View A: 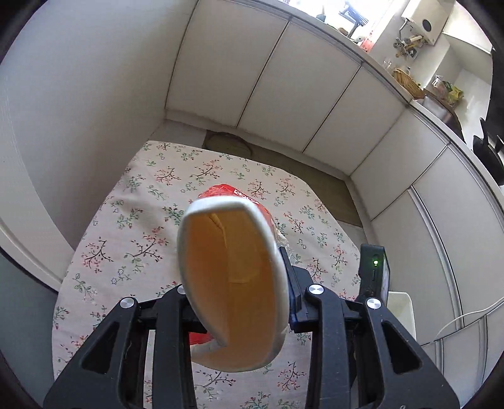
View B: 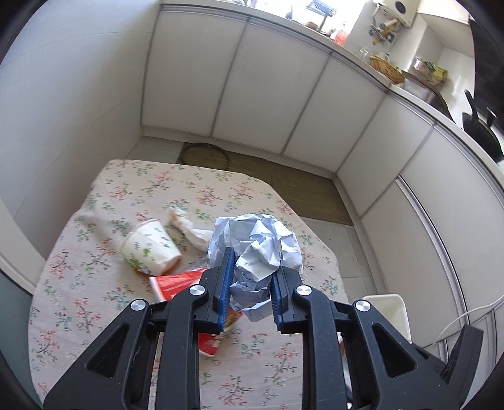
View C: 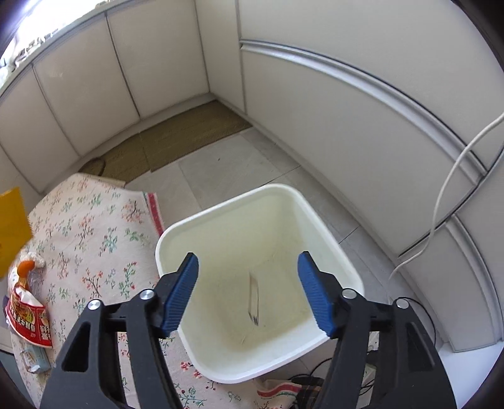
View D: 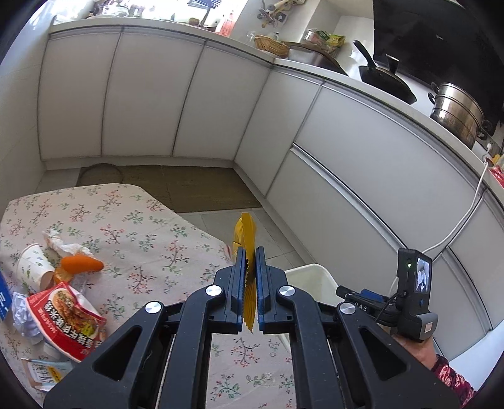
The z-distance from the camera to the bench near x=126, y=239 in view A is 25.8 cm.
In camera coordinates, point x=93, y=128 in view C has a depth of 67.5 cm.
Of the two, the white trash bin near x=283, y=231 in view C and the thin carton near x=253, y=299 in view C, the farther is the thin carton.
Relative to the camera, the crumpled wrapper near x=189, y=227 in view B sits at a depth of 32.4 cm.
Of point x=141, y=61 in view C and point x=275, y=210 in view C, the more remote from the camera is point x=141, y=61 in view C.
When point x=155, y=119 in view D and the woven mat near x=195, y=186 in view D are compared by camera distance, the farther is the woven mat near x=195, y=186 in view D.
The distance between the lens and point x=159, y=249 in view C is 24.1 cm.
